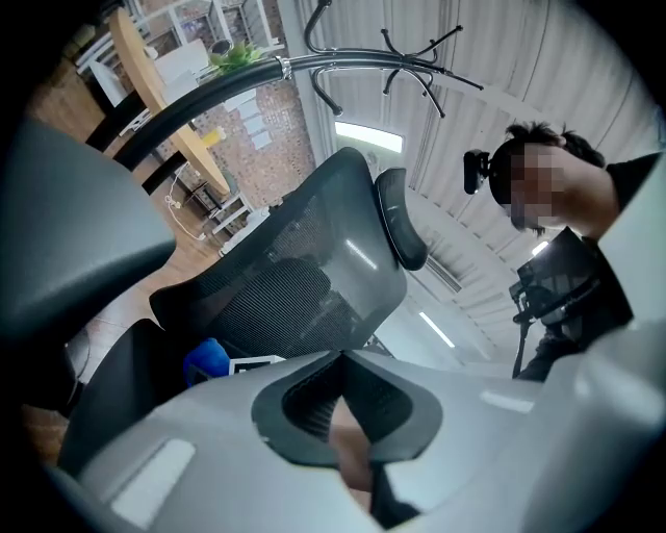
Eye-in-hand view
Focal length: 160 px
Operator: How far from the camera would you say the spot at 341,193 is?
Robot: 0.306 meters.
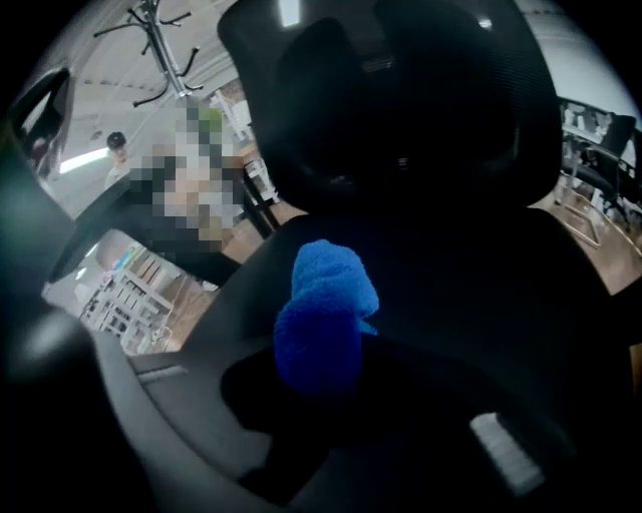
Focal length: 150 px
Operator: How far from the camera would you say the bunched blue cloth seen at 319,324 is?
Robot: 0.066 meters.
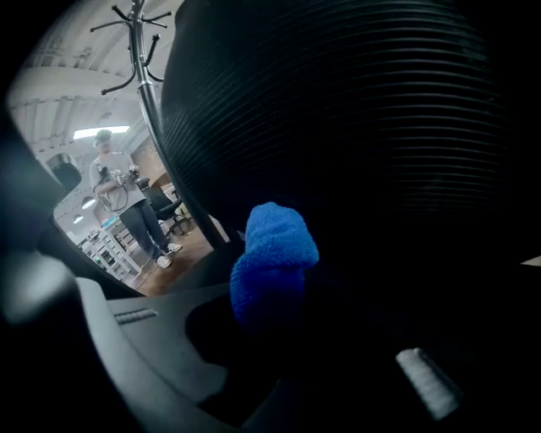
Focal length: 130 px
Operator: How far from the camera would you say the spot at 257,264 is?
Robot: 0.080 meters.
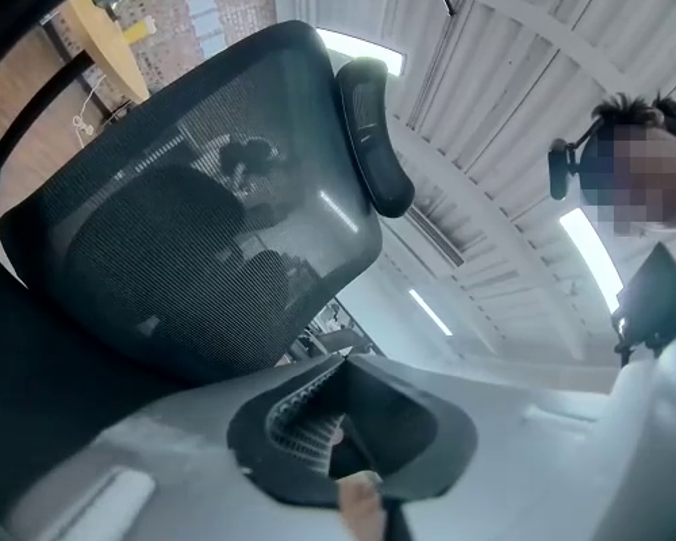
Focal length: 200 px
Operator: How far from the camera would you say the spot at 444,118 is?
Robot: 1.585 meters.
